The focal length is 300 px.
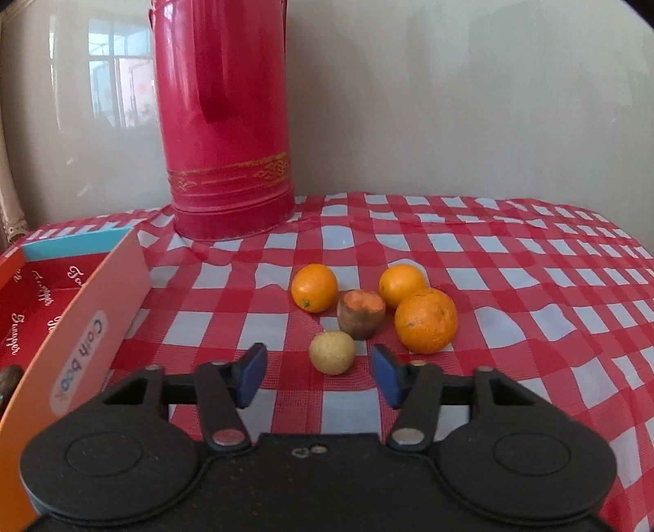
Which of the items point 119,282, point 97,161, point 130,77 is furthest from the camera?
point 97,161

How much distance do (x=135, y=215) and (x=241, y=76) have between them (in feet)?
0.87

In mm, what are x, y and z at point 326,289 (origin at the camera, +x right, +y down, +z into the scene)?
(4, 7, 194)

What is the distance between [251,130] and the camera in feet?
0.84

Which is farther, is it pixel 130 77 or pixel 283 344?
pixel 130 77

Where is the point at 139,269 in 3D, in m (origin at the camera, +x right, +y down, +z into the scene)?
(-0.143, -0.007, 0.211)

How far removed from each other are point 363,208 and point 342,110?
143 millimetres

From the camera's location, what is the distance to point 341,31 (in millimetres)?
298

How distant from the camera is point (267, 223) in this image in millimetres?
311

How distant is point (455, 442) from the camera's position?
52 millimetres

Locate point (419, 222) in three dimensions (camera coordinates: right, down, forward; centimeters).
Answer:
(11.0, -6.2, 31.9)

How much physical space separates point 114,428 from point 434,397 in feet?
0.26

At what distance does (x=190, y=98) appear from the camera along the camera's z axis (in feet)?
0.72

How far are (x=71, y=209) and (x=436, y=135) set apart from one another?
645mm

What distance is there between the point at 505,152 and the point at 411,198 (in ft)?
0.60

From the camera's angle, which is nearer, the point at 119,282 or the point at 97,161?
the point at 119,282

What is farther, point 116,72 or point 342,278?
point 116,72

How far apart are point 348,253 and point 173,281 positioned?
0.16 meters

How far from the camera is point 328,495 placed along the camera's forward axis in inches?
1.64

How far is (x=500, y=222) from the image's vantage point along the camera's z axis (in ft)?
1.04

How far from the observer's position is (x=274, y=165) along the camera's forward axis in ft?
0.96

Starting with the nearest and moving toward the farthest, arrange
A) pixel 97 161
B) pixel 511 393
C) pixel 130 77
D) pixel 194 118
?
pixel 511 393 < pixel 194 118 < pixel 130 77 < pixel 97 161

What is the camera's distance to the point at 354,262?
0.838ft
